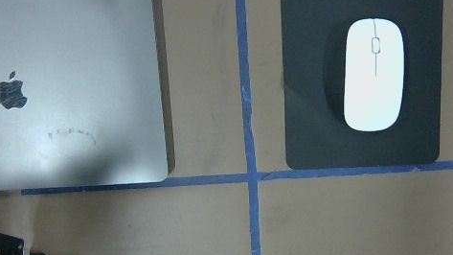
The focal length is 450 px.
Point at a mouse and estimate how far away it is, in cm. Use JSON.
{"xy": [374, 40], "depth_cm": 43.7}
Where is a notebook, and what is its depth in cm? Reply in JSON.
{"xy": [56, 84], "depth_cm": 45.7}
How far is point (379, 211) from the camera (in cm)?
49.2
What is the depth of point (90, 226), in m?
0.491
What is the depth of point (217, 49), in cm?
45.8
